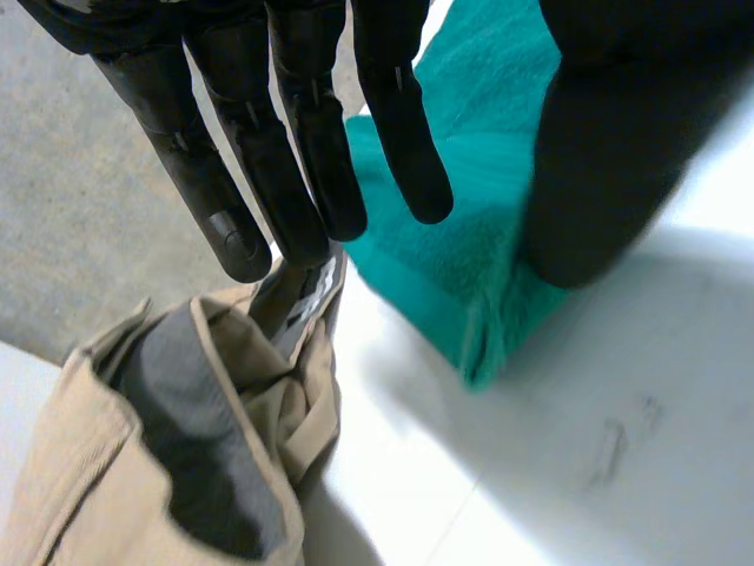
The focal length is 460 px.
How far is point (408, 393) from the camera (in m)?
0.185
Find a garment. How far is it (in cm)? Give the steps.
Location: (184, 423)
Edges: (45, 408), (336, 408)
Apparent size = 336 - 45 = 291 px
True size ~ 10.8 cm
Distance from the camera = focal length * true size / apparent size = 460 * 10.8 / 291 = 17.1 cm
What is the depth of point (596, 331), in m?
0.135
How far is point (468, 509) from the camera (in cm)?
13.3
